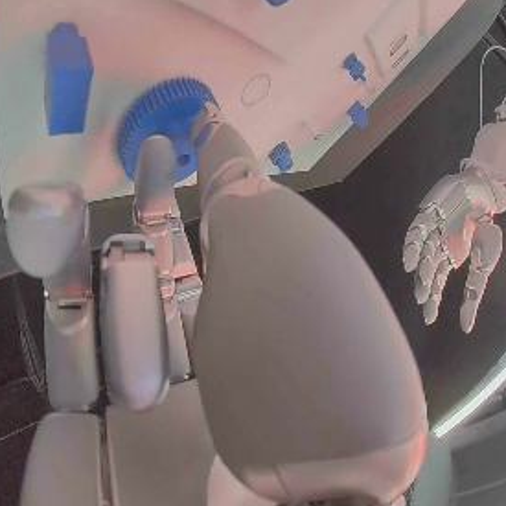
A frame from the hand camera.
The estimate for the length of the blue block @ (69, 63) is 0.03 meters.
